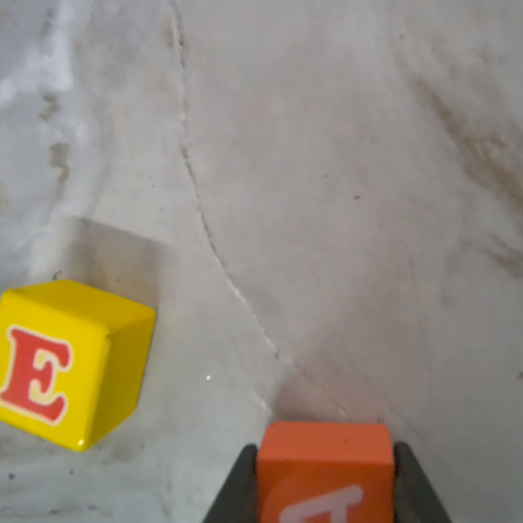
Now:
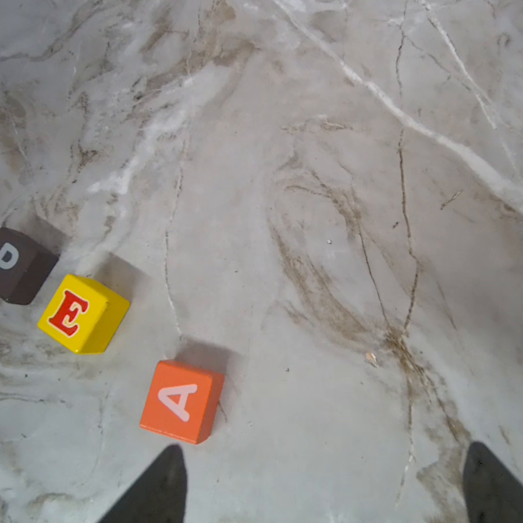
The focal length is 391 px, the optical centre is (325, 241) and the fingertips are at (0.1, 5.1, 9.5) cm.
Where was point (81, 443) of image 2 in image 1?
out of view
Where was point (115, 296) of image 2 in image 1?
[121, 309]
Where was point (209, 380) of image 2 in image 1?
[385, 469]
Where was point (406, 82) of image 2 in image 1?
out of view
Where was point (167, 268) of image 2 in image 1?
[208, 224]
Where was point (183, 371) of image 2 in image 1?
[323, 466]
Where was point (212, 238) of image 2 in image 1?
[285, 137]
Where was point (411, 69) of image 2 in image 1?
out of view
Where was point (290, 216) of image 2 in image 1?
[452, 43]
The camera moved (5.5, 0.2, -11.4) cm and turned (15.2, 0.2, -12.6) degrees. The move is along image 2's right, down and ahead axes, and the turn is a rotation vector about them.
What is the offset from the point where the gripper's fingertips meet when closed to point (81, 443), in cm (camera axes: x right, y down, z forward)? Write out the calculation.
In image 1: out of view, so can't triangulate
Estimated depth: about 19.8 cm
Right of the camera: about -12.4 cm
Down from the camera: about 9.5 cm
From the fingertips = (right, down, depth) - fingertips = (-12.4, 9.5, 19.8) - (0.1, 5.1, 9.5) = (-12.5, 4.4, 10.3) cm
Between the fingers? no
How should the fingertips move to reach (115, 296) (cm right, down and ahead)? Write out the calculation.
In image 1: (121, 309)
Lens distortion: small
With the camera's turn undone = (121, 309) rotated by (-15.2, -0.2, 12.6) degrees = (82, 371)
Shift in y = 371 - 296 = 75 px
Pixels from centre = 371 - 241 = 130 px
Depth = (focal length * move down - pixels from centre * move ahead) / shift = (391 * 0.2 - 130 * (-11.4)) / 75 = (78.2 - (-1482)) / 75 = 1560.2 / 75 = 20.8 cm
Right of the camera: about -11.2 cm
Down from the camera: about 2.7 cm
From the fingertips = (right, down, depth) - fingertips = (-11.2, 2.7, 20.8) - (0.1, 5.1, 9.5) = (-11.3, -2.4, 11.3) cm
Between the fingers? no
